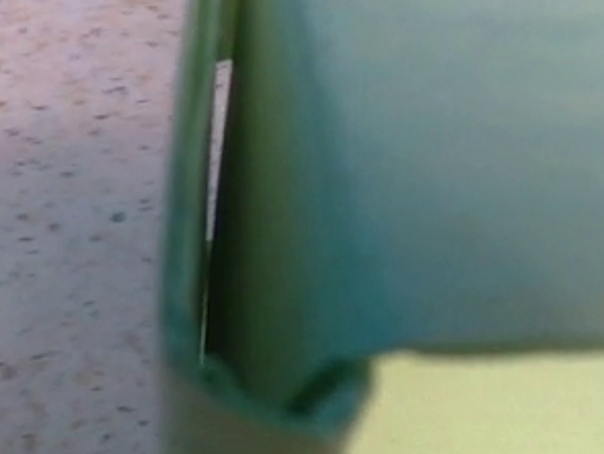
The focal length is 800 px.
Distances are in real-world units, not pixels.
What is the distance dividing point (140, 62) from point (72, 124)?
3.2 centimetres

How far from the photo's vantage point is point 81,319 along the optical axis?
171 mm

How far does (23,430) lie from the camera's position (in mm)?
152

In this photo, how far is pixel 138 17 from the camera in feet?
0.79

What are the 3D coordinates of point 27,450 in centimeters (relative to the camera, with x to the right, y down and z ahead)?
(-5.4, 4.4, 15.0)

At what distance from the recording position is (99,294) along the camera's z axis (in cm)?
17.6

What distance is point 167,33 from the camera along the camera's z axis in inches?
9.35

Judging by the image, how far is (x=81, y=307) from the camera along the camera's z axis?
0.17 meters

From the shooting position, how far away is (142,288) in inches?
7.08

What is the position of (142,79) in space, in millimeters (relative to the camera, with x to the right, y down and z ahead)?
(-45, -41, 223)

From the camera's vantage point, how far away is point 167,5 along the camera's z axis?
24.6cm

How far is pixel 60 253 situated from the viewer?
0.18m

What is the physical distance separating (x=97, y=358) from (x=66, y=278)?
2.2 centimetres

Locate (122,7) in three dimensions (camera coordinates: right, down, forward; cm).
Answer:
(-5.4, -6.6, 24.0)
